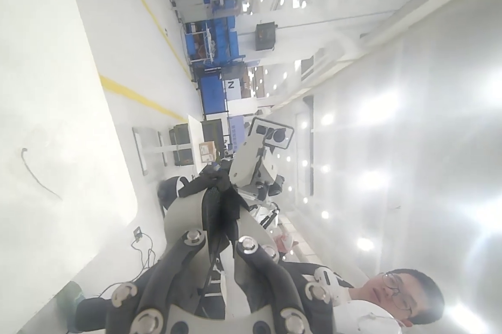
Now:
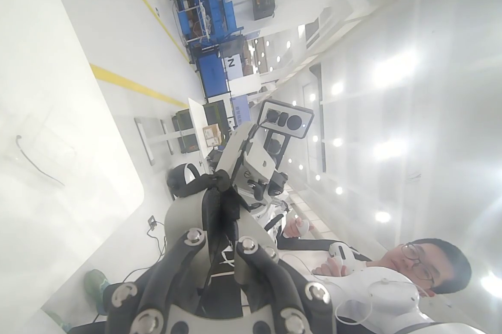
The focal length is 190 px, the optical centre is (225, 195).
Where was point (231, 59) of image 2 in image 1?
[231, 82]
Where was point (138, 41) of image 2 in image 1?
[144, 56]
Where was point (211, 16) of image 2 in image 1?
[216, 42]
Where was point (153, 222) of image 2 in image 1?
[139, 234]
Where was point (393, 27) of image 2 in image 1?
[378, 72]
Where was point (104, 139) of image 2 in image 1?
[106, 153]
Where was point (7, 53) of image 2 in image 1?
[25, 68]
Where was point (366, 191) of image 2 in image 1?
[350, 218]
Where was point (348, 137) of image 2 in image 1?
[335, 165]
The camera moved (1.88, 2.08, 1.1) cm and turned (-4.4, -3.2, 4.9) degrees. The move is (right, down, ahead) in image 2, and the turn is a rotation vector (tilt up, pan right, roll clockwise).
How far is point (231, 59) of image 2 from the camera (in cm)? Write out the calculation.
Match in image 1: (231, 82)
Lens distortion: small
With the camera's turn undone = (231, 82) rotated by (4.4, 3.2, -4.9) degrees = (231, 60)
Shift in y = 60 - 59 = 1 px, too small to triangulate
Depth by eye ≈ 565.0 cm
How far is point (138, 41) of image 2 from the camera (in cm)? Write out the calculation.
Match in image 1: (144, 56)
Lens distortion: small
With the camera's turn undone = (144, 56) rotated by (4.4, 3.2, -4.9) degrees = (139, 44)
Shift in y = 44 - 41 = 3 px, too small to triangulate
Depth by eye ≈ 231.7 cm
